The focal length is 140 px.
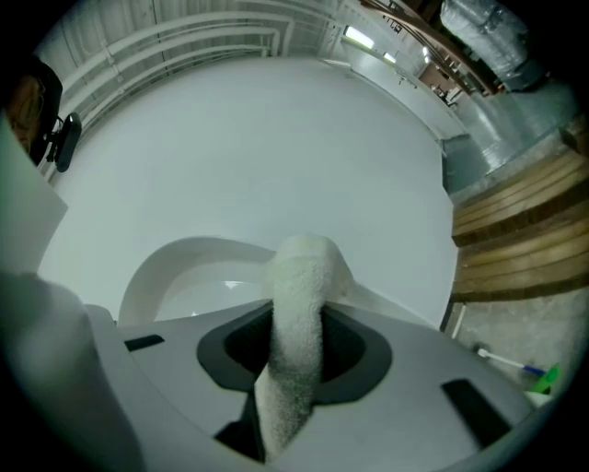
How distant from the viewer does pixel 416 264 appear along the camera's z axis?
1.297ft

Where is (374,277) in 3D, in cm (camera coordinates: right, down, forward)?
(22.2, 12.7, 35.5)

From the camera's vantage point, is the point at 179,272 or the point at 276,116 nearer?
the point at 179,272

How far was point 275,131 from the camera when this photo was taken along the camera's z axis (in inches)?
18.51

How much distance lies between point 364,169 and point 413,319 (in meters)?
0.525

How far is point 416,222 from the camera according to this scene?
0.454 meters

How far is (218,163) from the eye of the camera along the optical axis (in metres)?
0.384

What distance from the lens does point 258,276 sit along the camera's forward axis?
0.188 m

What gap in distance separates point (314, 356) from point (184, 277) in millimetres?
221

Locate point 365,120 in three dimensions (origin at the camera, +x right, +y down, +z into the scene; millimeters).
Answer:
(423, -681, 653)

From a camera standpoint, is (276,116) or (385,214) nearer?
(385,214)

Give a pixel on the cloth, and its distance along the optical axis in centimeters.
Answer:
(294, 314), 8.3 centimeters

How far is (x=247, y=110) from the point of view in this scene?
486 millimetres

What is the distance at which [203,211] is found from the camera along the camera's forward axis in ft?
1.103

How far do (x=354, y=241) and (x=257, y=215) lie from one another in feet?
0.922

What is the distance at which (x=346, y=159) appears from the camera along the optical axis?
48.4cm

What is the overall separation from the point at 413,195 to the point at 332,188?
1.347 feet

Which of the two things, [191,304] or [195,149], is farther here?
[195,149]
